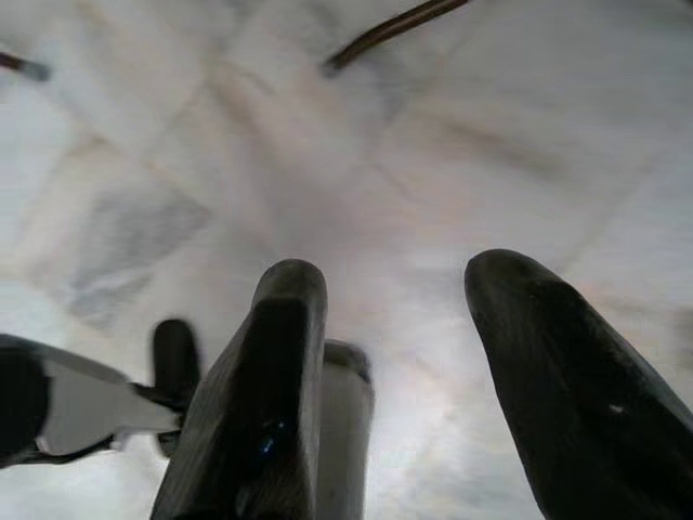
What's the 3D distance pixel column 115, row 255 to pixel column 336, row 155? In centimeters, please. approximately 37.1 centimeters
Give me the depth of pixel column 240, row 17. In centimeters, please. approximately 67.8 centimeters
Tell me how far it is between pixel column 151, row 209 and pixel column 222, row 101. In centimeters, please. approximately 19.9 centimeters
Please compute the straight-line distance between pixel column 596, row 356 and pixel column 240, row 17. In centimeters, please. approximately 75.5 centimeters
What's the distance from my viewpoint to pixel column 336, row 155? In centimeters, please. approximately 64.9 centimeters
For this image, is pixel column 222, row 101 less than 49 centimeters away from the camera? no
Work out how far pixel column 347, row 313 is from the camera's viewpoint. In centimeters, please. approximately 63.5 centimeters
Camera distance of pixel column 151, row 209? In centimeters, please. approximately 66.6 centimeters
